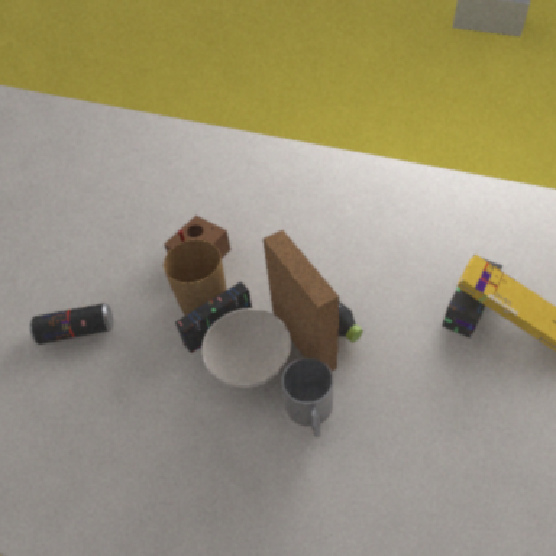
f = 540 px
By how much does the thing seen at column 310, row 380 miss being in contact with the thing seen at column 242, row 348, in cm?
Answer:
about 1.7 cm
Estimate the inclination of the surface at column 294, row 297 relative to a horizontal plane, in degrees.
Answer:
about 90 degrees
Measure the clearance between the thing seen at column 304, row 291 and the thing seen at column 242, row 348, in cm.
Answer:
about 0.9 cm
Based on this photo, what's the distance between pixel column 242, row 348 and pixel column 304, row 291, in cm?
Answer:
about 24.1 cm
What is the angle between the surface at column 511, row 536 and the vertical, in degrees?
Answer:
about 90 degrees
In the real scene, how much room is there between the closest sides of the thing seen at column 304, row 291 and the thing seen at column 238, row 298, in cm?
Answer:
about 3.7 cm
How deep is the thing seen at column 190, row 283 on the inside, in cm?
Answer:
about 11.9 cm
